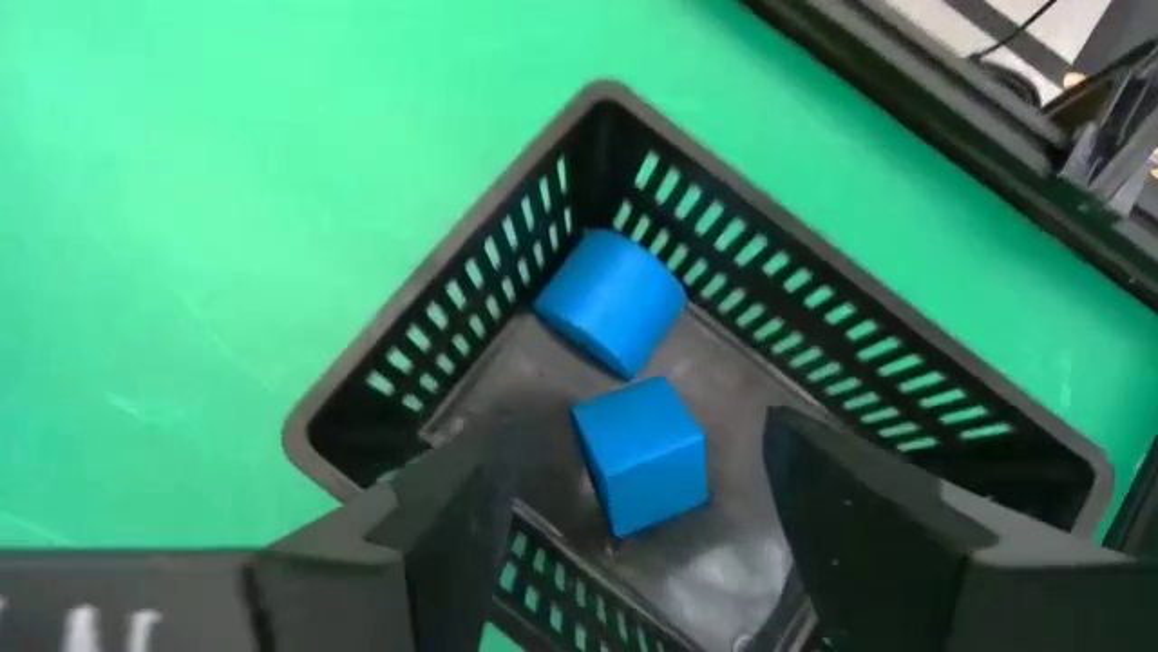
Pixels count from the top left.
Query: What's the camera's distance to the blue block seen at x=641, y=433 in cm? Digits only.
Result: 16.0
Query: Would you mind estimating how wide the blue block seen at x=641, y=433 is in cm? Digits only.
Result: 3.2
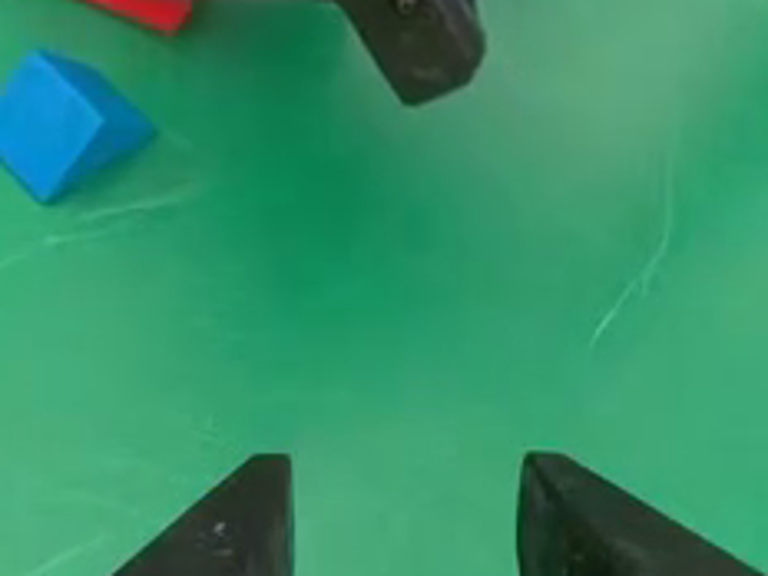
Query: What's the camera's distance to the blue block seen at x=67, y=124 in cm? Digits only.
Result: 27.7
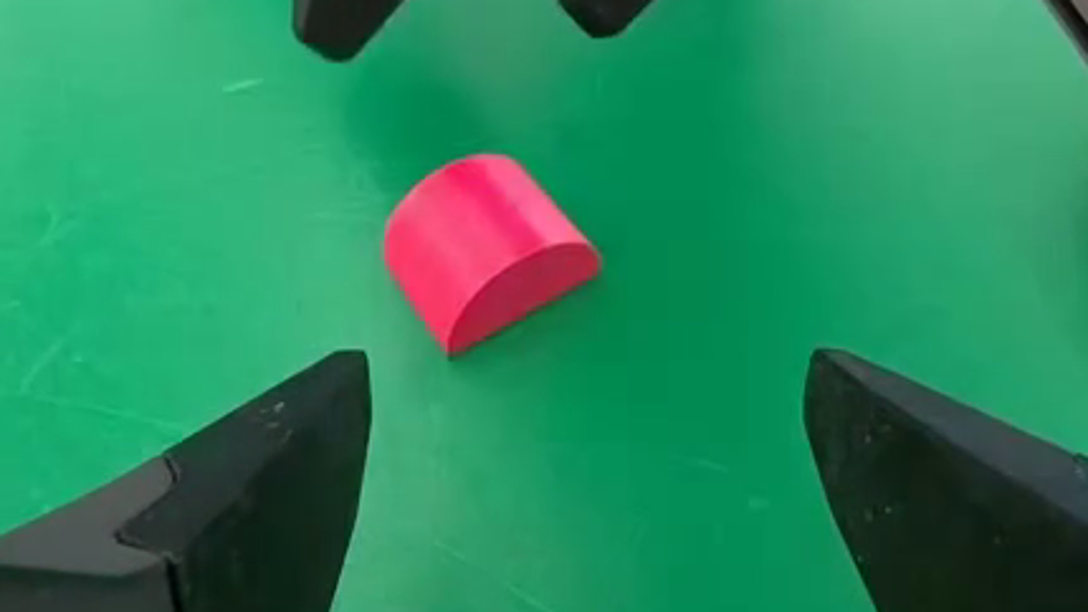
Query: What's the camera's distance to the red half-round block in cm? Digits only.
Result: 15.7
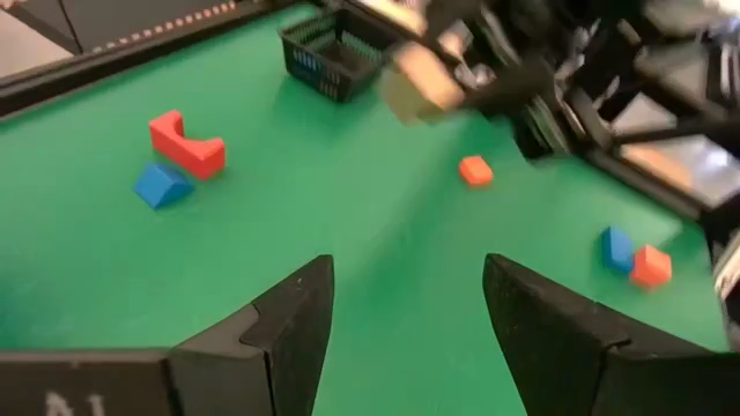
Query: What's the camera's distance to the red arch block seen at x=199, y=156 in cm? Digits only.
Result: 32.2
